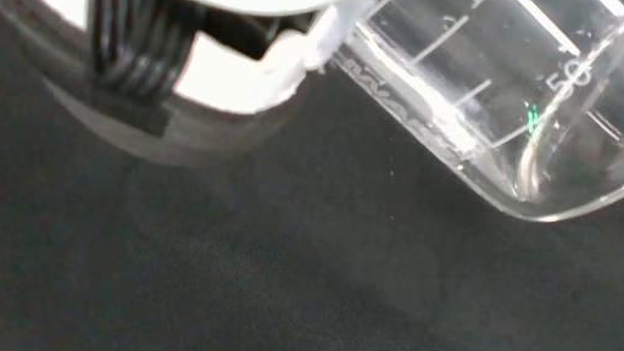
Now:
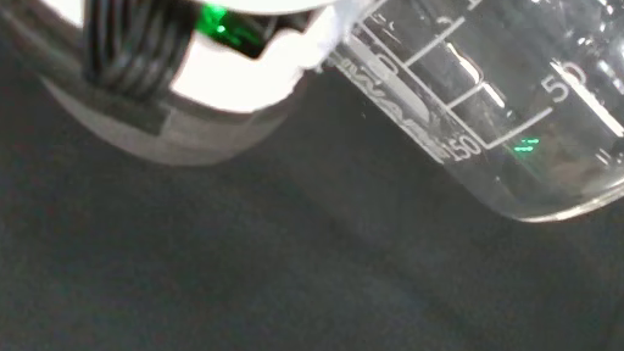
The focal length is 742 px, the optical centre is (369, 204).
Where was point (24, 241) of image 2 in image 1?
[12, 322]
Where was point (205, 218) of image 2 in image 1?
[213, 291]
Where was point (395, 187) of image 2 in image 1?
[434, 249]
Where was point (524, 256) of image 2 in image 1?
[604, 326]
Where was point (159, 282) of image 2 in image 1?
out of view
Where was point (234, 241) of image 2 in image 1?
[248, 316]
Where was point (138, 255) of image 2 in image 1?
[138, 334]
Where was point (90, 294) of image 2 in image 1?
out of view
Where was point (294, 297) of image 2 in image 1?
out of view
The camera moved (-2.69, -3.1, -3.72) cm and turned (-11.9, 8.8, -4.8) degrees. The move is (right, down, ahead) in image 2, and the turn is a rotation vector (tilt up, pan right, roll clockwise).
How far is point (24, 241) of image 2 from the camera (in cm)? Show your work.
Same point in image 1: (12, 322)
Lens distortion: small
Without the rotation = (12, 322) rotated by (11.9, -8.8, 4.8) degrees = (-140, 133)
Shift in x = -140 − 24 = -164 px
Pixels from centre = -140 − 369 = -509 px
Depth = (focal length × move right − pixels from centre × move ahead) ÷ shift = (742 × (-2.69) − (-509) × (-3.72)) ÷ (-164) = (-1995.98 − 1893.48) ÷ (-164) = -3889.46 ÷ (-164) = 23.7 cm
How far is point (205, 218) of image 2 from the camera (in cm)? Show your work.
Same point in image 1: (213, 291)
Lens distortion: small
Without the rotation = (213, 291) rotated by (11.9, -8.8, 4.8) degrees = (88, 118)
Shift in x = 88 − 205 = -117 px
Pixels from centre = 88 − 369 = -281 px
Depth = (focal length × move right − pixels from centre × move ahead) ÷ shift = (742 × (-2.69) − (-281) × (-3.72)) ÷ (-117) = (-1995.98 − 1045.32) ÷ (-117) = -3041.3 ÷ (-117) = 26.0 cm
